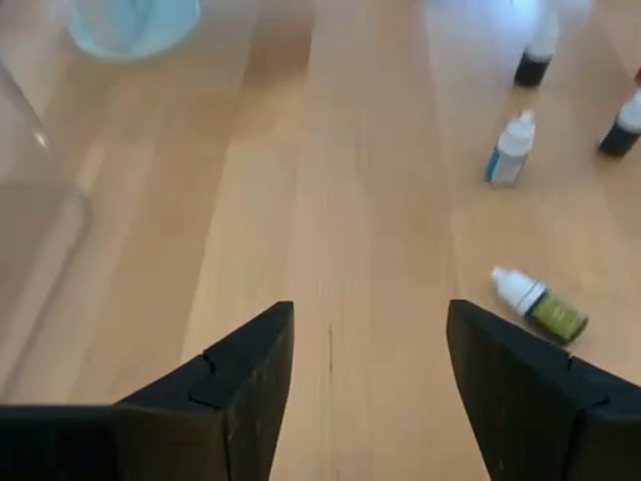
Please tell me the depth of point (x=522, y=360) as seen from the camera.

Approximately 7.9cm.

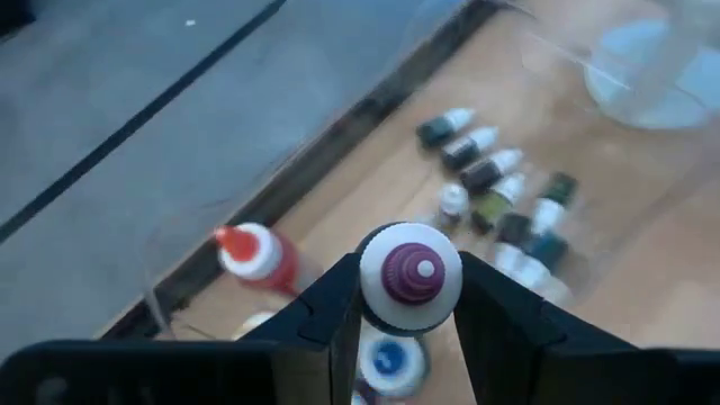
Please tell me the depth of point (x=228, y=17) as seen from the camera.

Approximately 169.5cm.

